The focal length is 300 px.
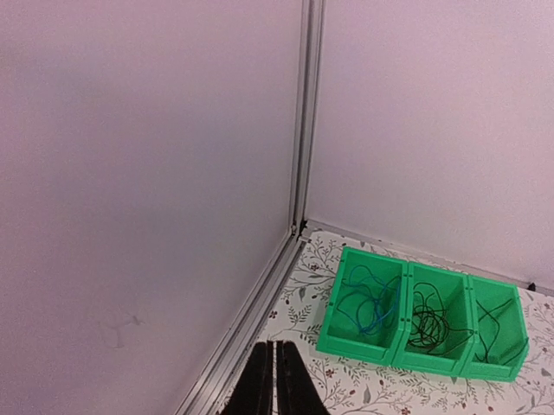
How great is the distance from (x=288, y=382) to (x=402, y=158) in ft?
1.722

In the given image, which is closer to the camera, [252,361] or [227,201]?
[252,361]

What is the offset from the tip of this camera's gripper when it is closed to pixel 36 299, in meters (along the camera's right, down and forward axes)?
(-0.156, 0.011, 0.049)

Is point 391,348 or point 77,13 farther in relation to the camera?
point 391,348

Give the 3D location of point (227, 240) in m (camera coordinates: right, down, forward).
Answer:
(-0.065, 0.052, 0.405)

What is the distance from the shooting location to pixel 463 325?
14.95 inches

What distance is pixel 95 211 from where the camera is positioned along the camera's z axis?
18.1 centimetres

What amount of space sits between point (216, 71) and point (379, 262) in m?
0.400

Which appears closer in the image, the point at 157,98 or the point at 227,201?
the point at 157,98

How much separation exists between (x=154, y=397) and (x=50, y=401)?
0.591 ft

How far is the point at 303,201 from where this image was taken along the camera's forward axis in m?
0.651

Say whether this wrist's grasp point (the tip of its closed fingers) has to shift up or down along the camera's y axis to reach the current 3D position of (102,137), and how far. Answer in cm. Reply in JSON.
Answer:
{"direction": "up", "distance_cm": 9.6}

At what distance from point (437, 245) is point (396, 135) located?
27.7 centimetres

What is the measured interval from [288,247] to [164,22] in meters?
0.525

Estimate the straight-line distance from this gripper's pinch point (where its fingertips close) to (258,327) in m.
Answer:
0.415

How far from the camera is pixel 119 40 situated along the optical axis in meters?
0.153

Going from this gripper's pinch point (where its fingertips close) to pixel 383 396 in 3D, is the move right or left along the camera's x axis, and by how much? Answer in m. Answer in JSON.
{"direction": "right", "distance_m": 0.167}

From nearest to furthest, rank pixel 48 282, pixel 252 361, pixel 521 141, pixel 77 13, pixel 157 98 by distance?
pixel 252 361 → pixel 77 13 → pixel 48 282 → pixel 157 98 → pixel 521 141

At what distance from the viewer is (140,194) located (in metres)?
0.222

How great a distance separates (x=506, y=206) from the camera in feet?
1.519

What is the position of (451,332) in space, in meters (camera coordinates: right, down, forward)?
(0.305, 0.222, 0.413)

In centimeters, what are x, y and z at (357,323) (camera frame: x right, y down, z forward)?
(14.2, 20.6, 46.4)

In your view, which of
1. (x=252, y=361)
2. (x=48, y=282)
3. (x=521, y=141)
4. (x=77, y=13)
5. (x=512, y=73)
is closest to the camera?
(x=252, y=361)

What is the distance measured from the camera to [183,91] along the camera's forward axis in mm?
232

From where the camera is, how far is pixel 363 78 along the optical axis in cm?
46.2

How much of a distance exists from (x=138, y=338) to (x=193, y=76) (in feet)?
0.857

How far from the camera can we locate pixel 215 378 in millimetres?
396
